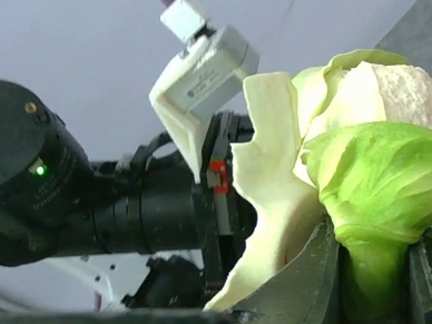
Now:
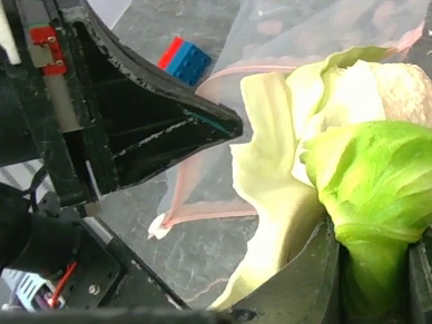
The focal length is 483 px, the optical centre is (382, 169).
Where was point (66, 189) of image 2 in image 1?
hidden
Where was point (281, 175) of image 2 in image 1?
moved
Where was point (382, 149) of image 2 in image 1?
moved
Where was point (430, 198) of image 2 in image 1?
moved
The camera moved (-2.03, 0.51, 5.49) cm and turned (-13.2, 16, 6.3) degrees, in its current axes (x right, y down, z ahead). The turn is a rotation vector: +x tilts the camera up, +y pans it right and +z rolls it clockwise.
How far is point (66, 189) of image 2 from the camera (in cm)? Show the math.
In image 1: hidden, so can't triangulate
Depth by eye ≈ 21.8 cm
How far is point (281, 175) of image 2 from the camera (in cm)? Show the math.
In image 1: it moved, so can't triangulate
Depth by eye ≈ 13.6 cm
